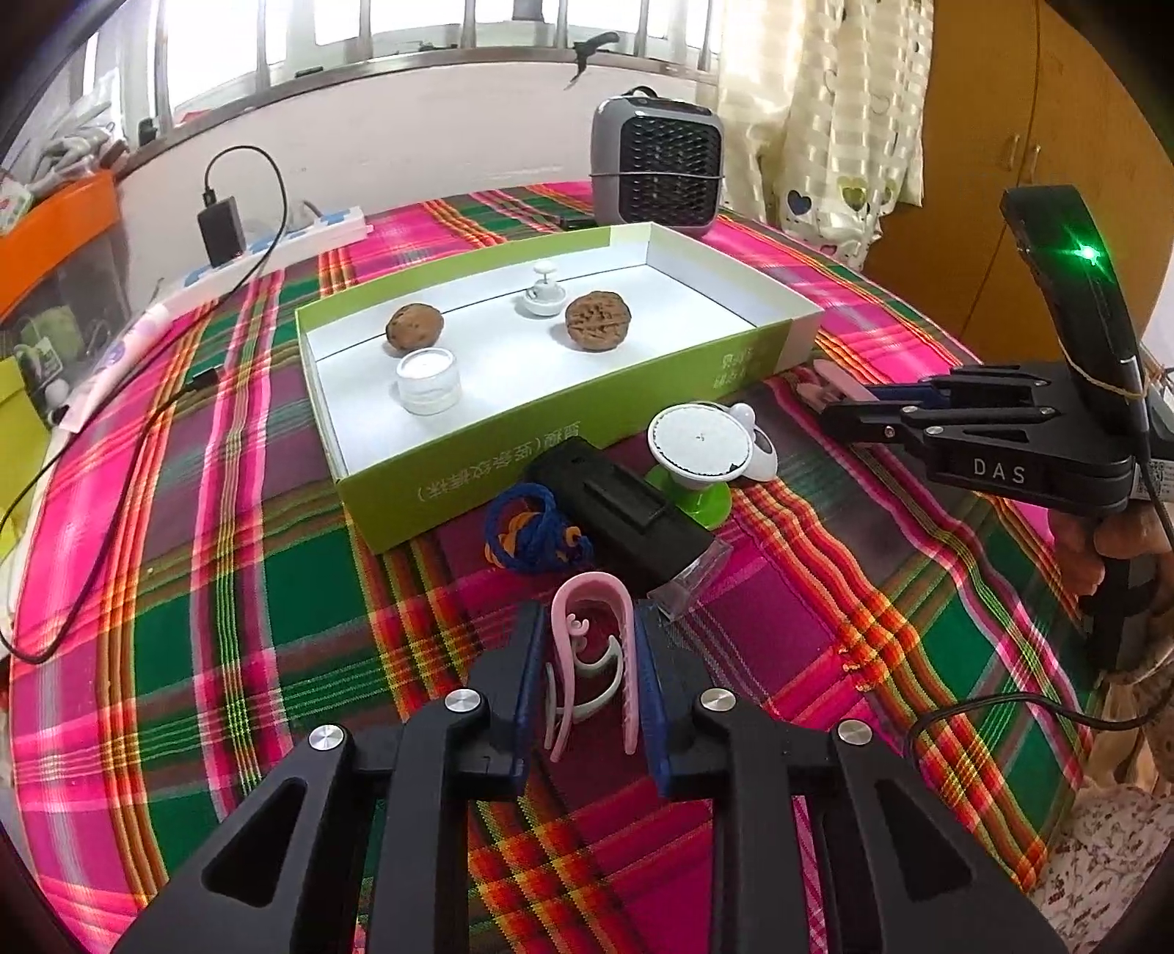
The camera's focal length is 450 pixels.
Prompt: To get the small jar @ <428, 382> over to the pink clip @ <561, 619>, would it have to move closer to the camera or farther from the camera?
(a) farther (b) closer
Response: (b)

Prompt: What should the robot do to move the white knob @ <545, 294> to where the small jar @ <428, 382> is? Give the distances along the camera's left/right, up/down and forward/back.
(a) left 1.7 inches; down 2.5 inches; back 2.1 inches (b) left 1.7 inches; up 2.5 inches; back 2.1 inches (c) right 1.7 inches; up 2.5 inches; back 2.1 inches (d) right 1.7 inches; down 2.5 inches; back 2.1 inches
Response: (a)

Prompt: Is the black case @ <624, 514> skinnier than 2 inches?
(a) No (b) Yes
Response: (b)

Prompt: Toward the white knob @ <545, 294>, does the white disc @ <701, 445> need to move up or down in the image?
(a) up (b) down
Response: (a)

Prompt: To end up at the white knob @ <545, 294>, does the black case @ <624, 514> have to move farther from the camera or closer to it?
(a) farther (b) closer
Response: (a)

